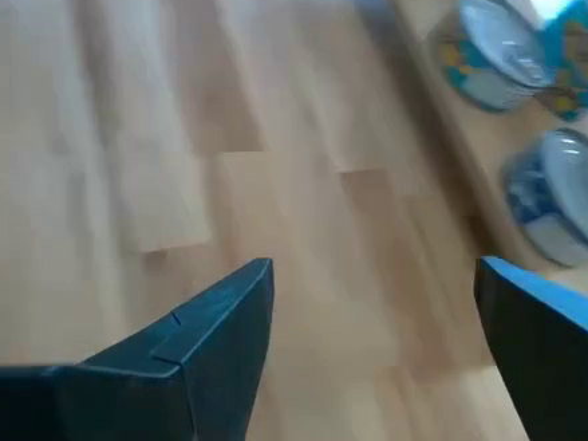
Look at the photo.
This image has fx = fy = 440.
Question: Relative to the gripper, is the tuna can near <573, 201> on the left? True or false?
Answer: False.

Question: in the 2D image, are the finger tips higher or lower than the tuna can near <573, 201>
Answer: Lower.

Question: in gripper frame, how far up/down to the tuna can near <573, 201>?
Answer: Down: 0.033 metres.

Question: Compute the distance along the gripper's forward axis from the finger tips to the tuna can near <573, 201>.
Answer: Roughly 0.139 metres.

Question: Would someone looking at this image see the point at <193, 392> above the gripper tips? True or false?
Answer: False.

